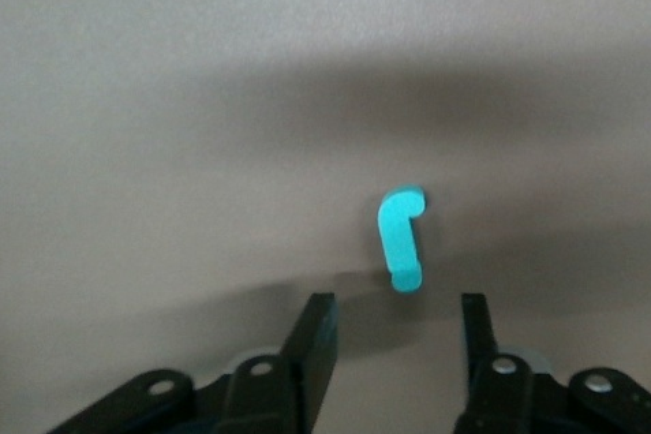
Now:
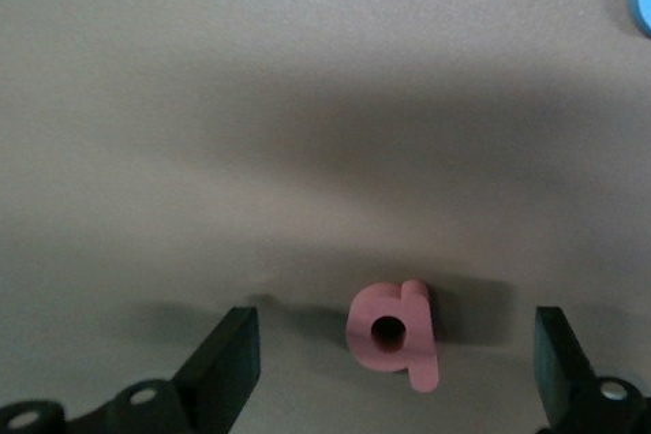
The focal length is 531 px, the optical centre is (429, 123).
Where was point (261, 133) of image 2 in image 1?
[558, 294]
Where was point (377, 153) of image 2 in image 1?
[650, 270]
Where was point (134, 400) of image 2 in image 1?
on the gripper
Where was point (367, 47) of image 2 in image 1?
[615, 197]
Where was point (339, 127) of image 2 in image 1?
[615, 264]
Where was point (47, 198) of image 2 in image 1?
[415, 412]
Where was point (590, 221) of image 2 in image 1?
out of view
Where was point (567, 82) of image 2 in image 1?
out of view
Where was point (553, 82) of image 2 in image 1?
out of view
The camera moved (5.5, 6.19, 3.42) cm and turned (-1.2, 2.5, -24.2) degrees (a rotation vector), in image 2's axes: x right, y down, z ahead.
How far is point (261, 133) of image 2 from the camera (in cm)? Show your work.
Match in image 1: (558, 294)
Lens distortion: small
With the camera's turn undone = (558, 294) rotated by (1.2, -2.5, 24.2) degrees = (456, 314)
Parallax in x = 456 − 261 = 195 px
Pixels from centre = 456 − 429 = 27 px
Depth = (focal length × move right − pixels from centre × move ahead) ÷ parallax = (531 × 5.5 − 27 × 3.42) ÷ 195 = (2920.5 − 92.34) ÷ 195 = 2828.16 ÷ 195 = 14.5 cm
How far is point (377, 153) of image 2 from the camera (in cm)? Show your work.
Match in image 1: (650, 270)
Lens distortion: small
With the camera's turn undone = (650, 270) rotated by (1.2, -2.5, 24.2) degrees = (547, 328)
Parallax in y = 328 − 153 = 175 px
Pixels from centre = 328 − 123 = 205 px
Depth = (focal length × move down − pixels from centre × move ahead) ÷ parallax = (531 × 6.19 − 205 × 3.42) ÷ 175 = (3286.89 − 701.1) ÷ 175 = 2585.79 ÷ 175 = 14.8 cm
